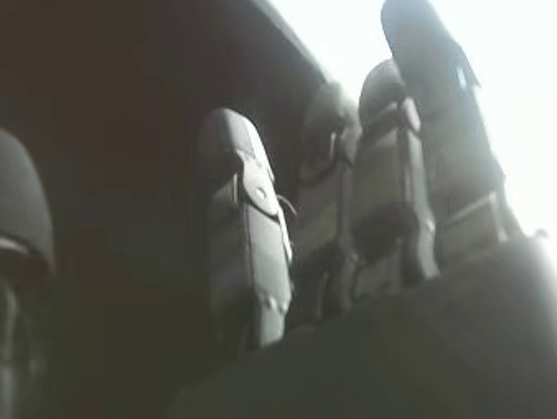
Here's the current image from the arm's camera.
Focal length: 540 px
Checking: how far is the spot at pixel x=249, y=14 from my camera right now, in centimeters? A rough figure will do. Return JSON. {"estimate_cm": 76}
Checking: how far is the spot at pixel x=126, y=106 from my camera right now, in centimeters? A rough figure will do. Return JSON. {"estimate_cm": 80}
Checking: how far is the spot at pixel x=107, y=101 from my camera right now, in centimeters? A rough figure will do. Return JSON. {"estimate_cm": 80}
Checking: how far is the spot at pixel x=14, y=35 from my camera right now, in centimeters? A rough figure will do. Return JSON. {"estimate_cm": 79}
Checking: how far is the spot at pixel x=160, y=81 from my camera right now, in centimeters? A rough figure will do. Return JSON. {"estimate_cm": 79}
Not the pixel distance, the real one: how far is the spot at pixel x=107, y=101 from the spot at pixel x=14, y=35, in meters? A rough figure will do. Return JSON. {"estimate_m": 0.15}
